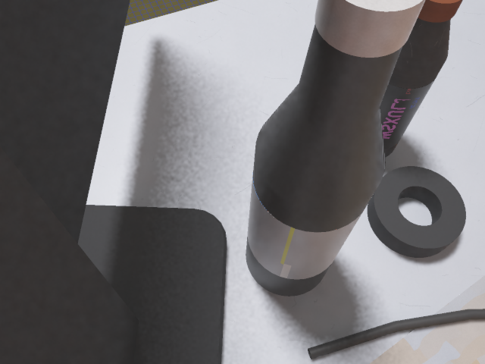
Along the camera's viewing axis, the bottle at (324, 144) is 17.3 cm out.
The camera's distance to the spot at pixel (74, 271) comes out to 17.4 cm.
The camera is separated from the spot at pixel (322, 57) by 14.6 cm.
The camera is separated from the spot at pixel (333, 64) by 14.4 cm.
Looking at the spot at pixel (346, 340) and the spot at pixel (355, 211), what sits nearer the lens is the spot at pixel (355, 211).
